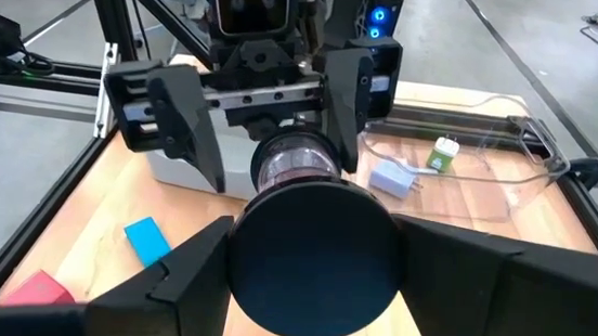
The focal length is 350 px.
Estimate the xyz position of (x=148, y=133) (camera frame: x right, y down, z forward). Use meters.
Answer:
(-0.099, -0.022, 0.227)

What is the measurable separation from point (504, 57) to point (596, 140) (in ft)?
3.52

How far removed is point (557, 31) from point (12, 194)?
449.4cm

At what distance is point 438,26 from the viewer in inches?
132.44

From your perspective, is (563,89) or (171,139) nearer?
(171,139)

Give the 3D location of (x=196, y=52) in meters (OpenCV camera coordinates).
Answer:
(-0.163, -0.183, 0.551)

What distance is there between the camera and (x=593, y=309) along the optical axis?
4.4cm

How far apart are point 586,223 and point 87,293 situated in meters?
0.66

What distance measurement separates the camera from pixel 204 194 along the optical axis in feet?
1.60

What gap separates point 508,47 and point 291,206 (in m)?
3.72

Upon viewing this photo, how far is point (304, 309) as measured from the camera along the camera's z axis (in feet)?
0.30

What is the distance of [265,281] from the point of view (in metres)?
0.09

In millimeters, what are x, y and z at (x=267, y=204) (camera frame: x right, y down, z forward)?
(-8, 9, 86)

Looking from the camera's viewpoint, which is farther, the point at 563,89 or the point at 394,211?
the point at 563,89

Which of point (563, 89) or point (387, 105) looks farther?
point (563, 89)

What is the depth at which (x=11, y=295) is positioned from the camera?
12.99 inches

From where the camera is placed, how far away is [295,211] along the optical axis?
0.09 meters

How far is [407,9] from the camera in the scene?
3623 mm

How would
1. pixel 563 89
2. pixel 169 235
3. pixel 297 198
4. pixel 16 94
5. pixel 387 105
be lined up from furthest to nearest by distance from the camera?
1. pixel 563 89
2. pixel 16 94
3. pixel 169 235
4. pixel 387 105
5. pixel 297 198

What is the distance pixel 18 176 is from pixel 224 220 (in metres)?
1.88

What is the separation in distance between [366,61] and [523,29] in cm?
406.6

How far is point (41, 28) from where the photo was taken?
8.563 feet

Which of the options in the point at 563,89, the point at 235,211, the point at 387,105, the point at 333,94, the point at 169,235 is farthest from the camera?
the point at 563,89
